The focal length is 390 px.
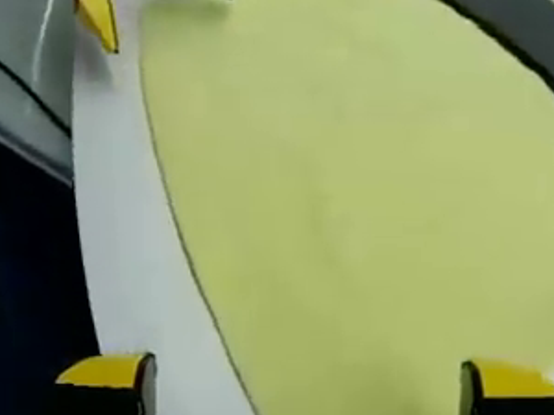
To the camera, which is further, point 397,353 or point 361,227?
point 361,227

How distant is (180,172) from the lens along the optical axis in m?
0.203

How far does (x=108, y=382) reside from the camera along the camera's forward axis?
0.284 ft

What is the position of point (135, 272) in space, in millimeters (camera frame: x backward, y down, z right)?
(-179, 32, -68)

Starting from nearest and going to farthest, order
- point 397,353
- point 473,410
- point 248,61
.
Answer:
1. point 473,410
2. point 397,353
3. point 248,61

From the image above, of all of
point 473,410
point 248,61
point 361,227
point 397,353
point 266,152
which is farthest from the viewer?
point 248,61

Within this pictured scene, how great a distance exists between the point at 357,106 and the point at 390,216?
0.236 feet

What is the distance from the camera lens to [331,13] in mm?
263

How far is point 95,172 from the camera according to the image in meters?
0.213

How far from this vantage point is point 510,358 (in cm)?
13.6

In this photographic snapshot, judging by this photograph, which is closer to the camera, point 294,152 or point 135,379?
point 135,379

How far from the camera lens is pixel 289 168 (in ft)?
0.644

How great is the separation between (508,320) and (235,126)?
0.171 meters

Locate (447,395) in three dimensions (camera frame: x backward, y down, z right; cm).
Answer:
(-13.4, 7.7, 6.7)

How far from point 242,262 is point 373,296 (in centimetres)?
5.9

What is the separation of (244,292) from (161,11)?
0.830 feet

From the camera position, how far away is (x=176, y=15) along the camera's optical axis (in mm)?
286

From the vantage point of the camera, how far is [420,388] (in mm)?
137

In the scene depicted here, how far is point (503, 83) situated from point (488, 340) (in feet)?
0.535

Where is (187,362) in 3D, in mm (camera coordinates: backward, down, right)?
(-154, 66, -38)

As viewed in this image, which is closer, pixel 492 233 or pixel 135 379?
pixel 135 379

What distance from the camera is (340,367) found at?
14.6 cm

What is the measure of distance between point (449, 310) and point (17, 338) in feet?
0.743
